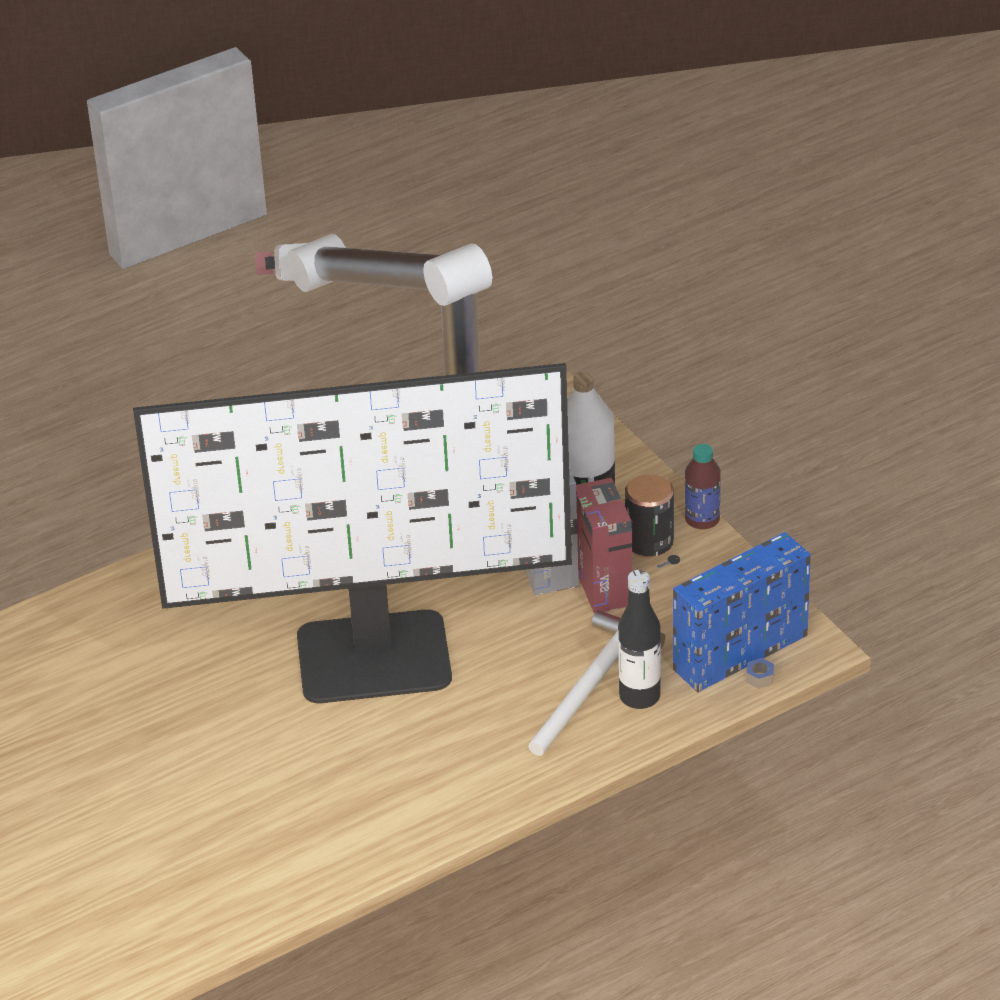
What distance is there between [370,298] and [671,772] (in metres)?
1.505

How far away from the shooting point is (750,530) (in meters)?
5.877

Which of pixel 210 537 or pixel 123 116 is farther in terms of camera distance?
pixel 123 116

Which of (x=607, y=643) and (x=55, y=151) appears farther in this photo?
(x=55, y=151)

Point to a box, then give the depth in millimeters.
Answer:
[740, 611], 4457 millimeters

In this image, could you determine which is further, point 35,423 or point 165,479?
point 35,423

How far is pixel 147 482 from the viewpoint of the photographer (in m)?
4.310

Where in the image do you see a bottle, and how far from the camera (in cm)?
(702, 489), 472.3 cm

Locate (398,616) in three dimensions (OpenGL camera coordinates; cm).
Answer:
(-15.2, -17.4, -463.7)

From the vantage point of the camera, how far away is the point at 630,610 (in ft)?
14.384

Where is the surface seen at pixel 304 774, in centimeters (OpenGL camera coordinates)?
(-27.8, -39.1, -441.0)

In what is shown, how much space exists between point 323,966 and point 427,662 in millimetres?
778

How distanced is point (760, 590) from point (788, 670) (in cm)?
14.9

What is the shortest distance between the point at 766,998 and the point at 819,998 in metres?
0.086

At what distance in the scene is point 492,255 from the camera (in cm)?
657.0

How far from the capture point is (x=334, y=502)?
437.4cm

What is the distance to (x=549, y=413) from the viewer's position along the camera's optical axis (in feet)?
14.158

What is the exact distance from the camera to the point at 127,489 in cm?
603.4

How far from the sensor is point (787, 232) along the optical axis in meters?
6.594
